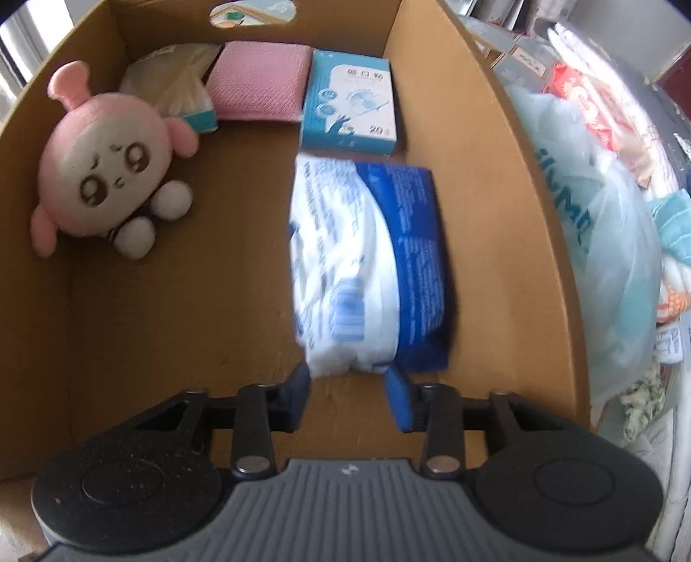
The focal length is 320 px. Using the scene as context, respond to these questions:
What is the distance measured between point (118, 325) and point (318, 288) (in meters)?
0.14

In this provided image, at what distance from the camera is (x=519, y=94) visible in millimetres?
151

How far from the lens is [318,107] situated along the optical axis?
20.2 centimetres

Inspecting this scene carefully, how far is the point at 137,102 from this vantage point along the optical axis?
130 millimetres

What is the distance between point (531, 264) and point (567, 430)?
67mm

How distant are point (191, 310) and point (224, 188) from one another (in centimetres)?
8.6

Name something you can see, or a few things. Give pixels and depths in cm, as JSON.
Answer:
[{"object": "cardboard box", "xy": [487, 181], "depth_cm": 13.4}, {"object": "pink cloth", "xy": [259, 82], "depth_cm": 19.7}, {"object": "tissue pack", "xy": [172, 90], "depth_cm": 18.0}, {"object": "blue carton", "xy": [350, 108], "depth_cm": 20.6}, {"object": "blue-and-white pack", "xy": [366, 267], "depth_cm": 15.1}, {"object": "pink plush", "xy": [108, 168], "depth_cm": 12.7}]

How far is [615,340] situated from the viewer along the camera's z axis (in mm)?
138

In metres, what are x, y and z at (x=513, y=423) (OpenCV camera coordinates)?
(0.043, 0.033, 0.075)

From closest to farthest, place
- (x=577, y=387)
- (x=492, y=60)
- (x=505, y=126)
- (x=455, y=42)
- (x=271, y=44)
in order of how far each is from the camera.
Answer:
(x=577, y=387) → (x=505, y=126) → (x=455, y=42) → (x=271, y=44) → (x=492, y=60)

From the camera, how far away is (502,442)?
7.1 cm

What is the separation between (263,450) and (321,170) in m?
0.14

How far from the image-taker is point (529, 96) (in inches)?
5.88

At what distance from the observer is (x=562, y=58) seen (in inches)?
14.42

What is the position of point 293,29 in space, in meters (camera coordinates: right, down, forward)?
(-0.053, -0.244, 0.214)

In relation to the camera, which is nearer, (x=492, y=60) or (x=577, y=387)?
(x=577, y=387)

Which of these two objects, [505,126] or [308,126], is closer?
[505,126]

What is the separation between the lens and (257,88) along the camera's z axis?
0.20 m
